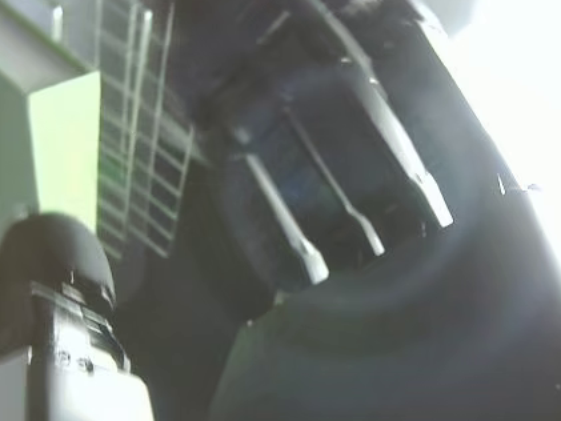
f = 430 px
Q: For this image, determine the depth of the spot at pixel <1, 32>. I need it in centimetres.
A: Looks like 17 cm.
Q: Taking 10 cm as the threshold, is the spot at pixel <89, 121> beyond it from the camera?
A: yep
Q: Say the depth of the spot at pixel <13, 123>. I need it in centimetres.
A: 17 cm.
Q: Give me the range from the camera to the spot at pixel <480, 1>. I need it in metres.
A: 0.32 m, roughly.
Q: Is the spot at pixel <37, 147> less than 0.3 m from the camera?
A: yep
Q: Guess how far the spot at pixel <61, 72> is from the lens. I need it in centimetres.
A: Depth: 17 cm.
